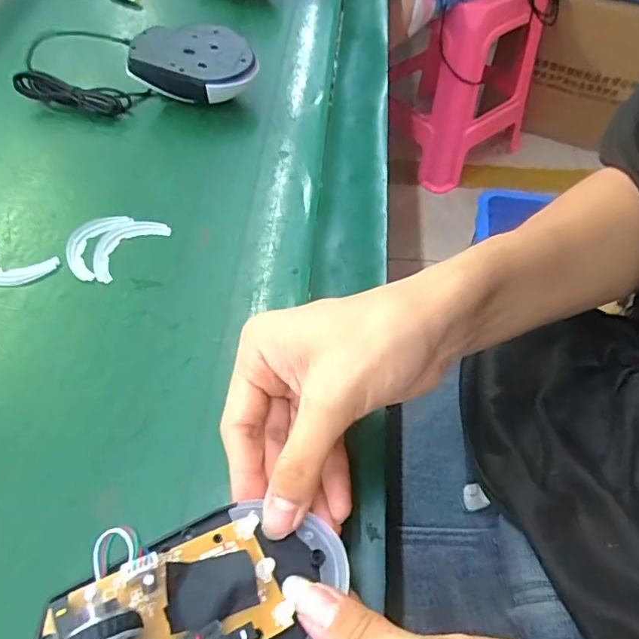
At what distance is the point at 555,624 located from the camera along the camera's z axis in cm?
25.7

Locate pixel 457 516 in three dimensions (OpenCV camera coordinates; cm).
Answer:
(8.9, 12.7, 33.9)

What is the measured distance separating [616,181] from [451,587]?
10.48 inches

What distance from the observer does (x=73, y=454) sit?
0.948 ft

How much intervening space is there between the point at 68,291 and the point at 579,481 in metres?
0.335

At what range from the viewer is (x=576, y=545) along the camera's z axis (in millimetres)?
265

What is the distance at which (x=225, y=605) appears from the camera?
19.2cm

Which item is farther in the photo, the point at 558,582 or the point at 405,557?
the point at 405,557

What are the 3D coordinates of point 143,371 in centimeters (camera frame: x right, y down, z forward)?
(-10.7, 3.2, 31.7)

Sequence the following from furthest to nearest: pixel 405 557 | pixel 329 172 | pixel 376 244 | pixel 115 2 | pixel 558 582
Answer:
pixel 115 2, pixel 329 172, pixel 376 244, pixel 405 557, pixel 558 582

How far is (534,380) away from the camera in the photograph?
346 millimetres

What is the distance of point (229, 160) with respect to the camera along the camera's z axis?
1.448 ft

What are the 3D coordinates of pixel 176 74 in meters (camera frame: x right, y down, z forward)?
(-0.122, -0.209, 0.442)

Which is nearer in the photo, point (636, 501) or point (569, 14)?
point (636, 501)

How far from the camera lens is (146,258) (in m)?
0.371

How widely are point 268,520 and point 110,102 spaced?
406mm

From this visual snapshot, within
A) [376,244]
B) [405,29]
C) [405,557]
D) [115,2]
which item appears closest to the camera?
[405,557]

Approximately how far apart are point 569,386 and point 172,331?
25.9cm

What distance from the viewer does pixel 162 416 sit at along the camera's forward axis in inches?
12.10

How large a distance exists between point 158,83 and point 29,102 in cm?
12.7

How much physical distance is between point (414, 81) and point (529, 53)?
1.405 feet

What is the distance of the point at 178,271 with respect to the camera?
0.364 m

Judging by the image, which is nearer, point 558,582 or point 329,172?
point 558,582
